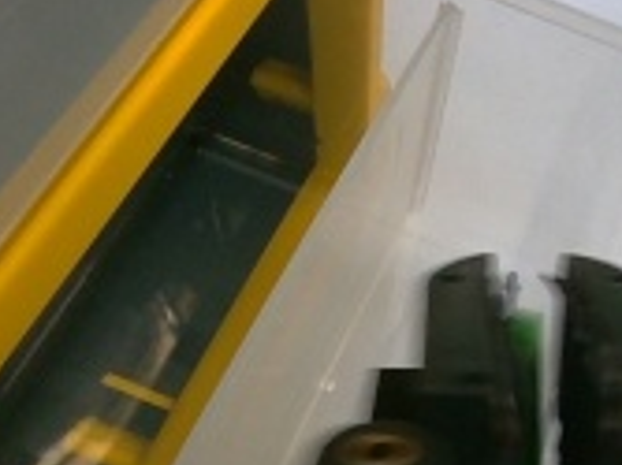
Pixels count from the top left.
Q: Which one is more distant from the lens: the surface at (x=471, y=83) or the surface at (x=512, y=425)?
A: surface at (x=471, y=83)
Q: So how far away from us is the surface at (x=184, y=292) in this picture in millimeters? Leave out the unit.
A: 215
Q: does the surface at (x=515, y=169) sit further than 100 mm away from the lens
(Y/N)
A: Y
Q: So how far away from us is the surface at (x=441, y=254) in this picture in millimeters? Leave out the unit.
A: 240
